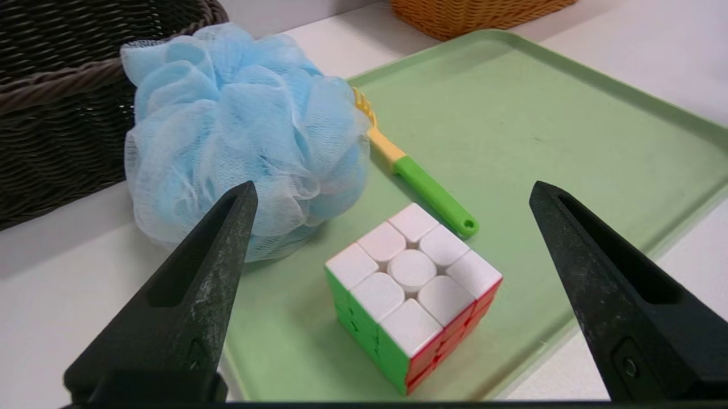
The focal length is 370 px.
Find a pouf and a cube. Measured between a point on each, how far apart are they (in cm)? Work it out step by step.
Pouf: at (239, 130), depth: about 16.7 cm
Cube: at (412, 295), depth: about 15.2 cm
Offset across the image: about 10.5 cm
Depth offset = 16.7 - 15.2 = 1.5 cm
Total distance = sqrt(offset across the image^2 + depth offset^2) = sqrt(10.5^2 + 1.5^2) = 10.6 cm
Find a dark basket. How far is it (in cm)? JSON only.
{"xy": [56, 113], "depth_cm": 20.6}
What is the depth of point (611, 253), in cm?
8.7
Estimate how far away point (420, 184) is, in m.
0.249
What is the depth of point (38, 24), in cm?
30.8
